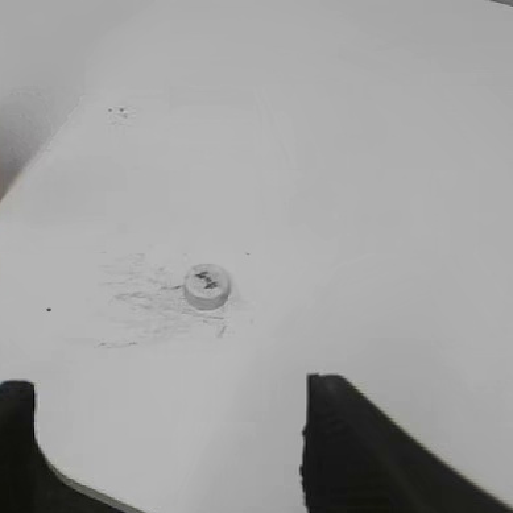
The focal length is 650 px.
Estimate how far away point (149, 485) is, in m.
0.346
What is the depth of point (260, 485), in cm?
34.8
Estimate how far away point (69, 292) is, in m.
0.418
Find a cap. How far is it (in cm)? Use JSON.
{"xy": [207, 285], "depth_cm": 41.1}
